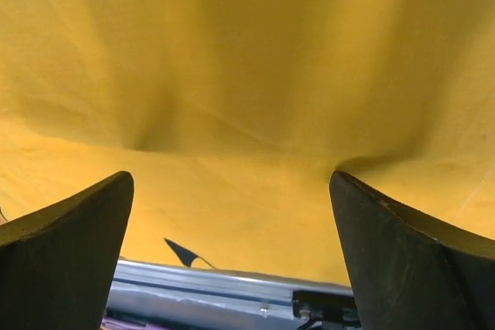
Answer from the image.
> How far off are the gripper fingertips from the cloth at [230, 59] in centimeters? Just the number.
5.8
